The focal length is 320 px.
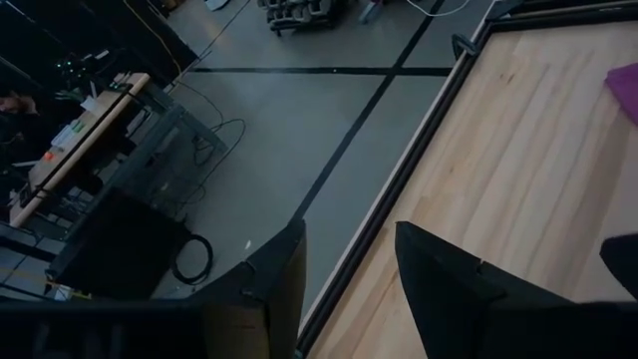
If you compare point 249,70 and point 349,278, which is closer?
point 349,278

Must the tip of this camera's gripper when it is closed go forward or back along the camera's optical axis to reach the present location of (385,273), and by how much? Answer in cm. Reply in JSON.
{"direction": "forward", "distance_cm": 41.0}

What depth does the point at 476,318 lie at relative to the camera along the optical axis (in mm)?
61

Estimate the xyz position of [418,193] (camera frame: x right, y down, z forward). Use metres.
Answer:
(0.171, 0.020, 0.570)

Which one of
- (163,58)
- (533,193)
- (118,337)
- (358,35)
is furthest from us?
(163,58)

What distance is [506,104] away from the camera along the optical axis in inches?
22.84

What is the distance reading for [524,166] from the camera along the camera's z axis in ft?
1.635

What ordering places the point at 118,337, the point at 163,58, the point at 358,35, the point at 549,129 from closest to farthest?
the point at 118,337 < the point at 549,129 < the point at 358,35 < the point at 163,58

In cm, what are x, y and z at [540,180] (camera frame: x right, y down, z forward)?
(32.5, -0.2, 47.4)

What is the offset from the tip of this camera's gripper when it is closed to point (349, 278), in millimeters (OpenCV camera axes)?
(37, 143, 435)

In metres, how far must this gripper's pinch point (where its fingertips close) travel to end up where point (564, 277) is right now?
0.420

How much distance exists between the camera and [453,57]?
6.761 ft

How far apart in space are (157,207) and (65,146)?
739 mm

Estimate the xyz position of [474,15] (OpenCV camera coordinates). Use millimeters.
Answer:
(1046, -1145, 2189)

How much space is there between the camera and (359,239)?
0.562 metres

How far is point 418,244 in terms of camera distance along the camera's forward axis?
87mm

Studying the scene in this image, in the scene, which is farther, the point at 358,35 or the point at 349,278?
the point at 358,35

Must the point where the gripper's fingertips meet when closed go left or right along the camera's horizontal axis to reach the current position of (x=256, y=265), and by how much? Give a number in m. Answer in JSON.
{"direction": "left", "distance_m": 0.025}

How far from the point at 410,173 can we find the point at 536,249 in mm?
237

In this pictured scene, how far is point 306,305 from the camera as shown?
1575 millimetres

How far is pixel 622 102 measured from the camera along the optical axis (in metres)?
0.474

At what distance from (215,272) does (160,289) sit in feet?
1.616

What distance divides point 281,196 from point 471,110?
1.598 m

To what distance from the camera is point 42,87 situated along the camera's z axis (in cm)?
269.9

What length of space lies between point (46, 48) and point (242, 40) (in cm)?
206.3

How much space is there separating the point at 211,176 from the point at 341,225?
4.640 ft

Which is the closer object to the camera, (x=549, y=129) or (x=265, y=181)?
(x=549, y=129)
